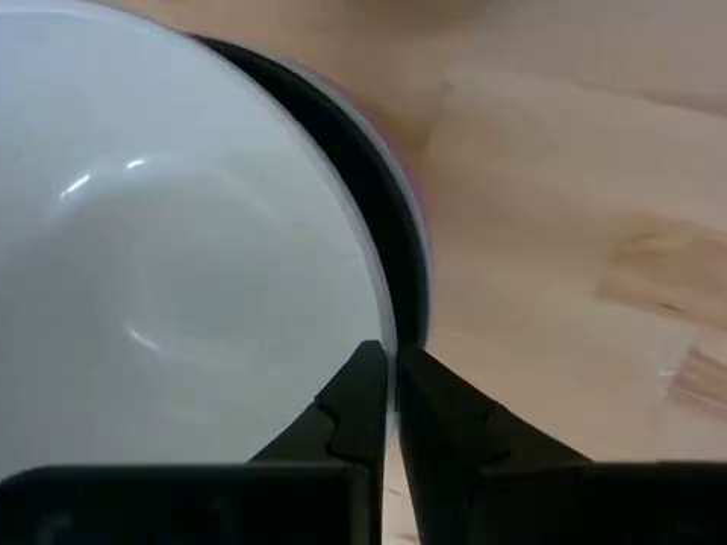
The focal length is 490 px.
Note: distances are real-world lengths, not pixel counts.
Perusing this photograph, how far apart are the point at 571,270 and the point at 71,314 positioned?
0.207 metres

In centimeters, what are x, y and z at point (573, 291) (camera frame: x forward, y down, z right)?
(23.3, 0.9, 9.8)

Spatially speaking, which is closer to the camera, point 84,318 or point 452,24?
point 84,318

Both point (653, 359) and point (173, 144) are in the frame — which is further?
point (653, 359)

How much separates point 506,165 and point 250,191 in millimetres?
126

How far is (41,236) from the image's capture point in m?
0.152

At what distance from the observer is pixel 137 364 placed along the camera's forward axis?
6.54 inches

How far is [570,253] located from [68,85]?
204mm

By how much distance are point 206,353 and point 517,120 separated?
16.1 cm

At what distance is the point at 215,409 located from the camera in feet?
0.541

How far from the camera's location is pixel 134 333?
0.166 metres

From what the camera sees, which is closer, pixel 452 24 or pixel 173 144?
pixel 173 144

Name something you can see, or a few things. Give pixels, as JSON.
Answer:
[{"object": "black bowl", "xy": [371, 180]}]

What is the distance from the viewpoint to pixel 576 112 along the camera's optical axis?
0.691ft

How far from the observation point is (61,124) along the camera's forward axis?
132 millimetres

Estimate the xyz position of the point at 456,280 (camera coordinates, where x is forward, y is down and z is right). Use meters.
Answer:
(0.241, 0.004, 0.045)

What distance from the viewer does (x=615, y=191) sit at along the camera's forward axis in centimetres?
21.7

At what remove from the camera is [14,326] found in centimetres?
15.3
